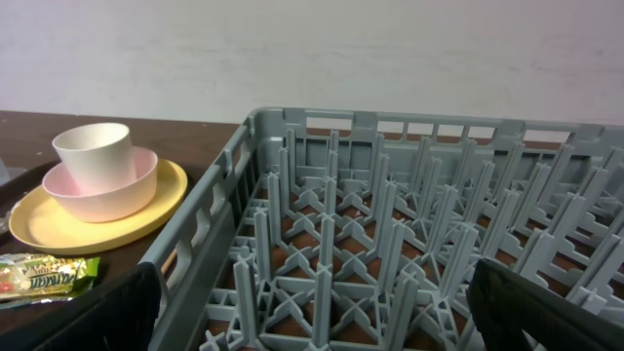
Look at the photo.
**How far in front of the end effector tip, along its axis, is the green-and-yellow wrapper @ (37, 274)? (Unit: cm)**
14.8 centimetres.

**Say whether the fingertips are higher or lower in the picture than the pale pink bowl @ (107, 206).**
Lower.

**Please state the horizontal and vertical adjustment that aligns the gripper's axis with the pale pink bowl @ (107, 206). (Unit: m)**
Left 0.220 metres, then down 0.102 metres.

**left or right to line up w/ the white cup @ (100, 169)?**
Left.

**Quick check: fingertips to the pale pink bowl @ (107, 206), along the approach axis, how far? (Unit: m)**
0.222 metres.

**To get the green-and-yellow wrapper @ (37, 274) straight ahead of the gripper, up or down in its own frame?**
Down.

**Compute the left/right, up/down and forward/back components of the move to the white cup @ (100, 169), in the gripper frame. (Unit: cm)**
Left 22.5 centimetres, then down 6.4 centimetres, then forward 23.6 centimetres.

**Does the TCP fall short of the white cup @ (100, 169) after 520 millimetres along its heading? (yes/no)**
No.

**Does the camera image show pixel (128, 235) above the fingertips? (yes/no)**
Yes.

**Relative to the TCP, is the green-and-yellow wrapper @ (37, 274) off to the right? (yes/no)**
No.

